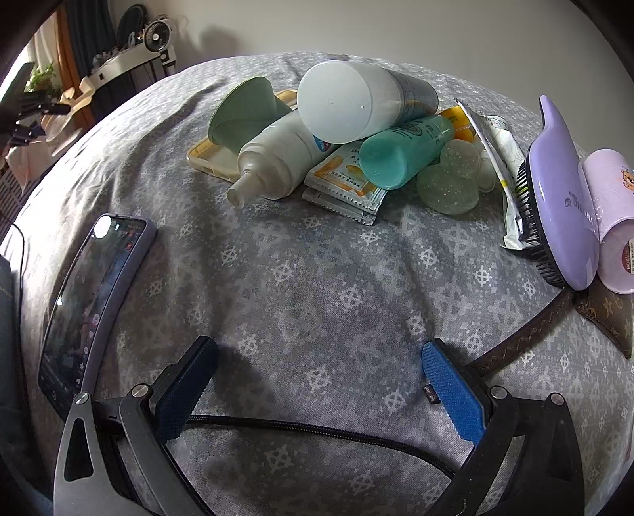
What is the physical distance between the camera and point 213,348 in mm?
98

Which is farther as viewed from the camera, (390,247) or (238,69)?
(238,69)

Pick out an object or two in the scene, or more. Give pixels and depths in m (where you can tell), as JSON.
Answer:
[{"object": "teal bottle", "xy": [400, 155], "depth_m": 0.116}, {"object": "pale blue cup", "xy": [349, 99], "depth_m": 0.103}, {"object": "purple hairbrush", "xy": [563, 191]}, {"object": "green funnel", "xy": [242, 115], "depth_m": 0.144}, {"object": "phone", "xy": [91, 302]}, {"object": "white pump bottle", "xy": [277, 159], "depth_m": 0.126}]

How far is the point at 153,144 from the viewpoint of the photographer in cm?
20.8

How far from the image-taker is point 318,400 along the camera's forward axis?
0.092 meters

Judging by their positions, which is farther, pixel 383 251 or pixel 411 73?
pixel 411 73

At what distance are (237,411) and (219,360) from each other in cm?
2.5

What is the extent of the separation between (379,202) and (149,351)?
0.151 m

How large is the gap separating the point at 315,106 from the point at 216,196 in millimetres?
92

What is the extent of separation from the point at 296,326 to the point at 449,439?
0.090 m

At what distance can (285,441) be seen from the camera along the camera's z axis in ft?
0.270

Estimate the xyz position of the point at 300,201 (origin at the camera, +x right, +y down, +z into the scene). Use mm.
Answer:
(-11, -42, 153)

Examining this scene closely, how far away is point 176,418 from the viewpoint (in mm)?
61

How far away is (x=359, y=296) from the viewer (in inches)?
4.60

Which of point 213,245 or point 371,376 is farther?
point 213,245

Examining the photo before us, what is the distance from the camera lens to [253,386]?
0.095 metres

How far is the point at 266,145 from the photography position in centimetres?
12.4

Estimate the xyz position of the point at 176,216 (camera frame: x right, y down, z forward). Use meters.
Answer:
(-0.101, -0.036, 0.150)
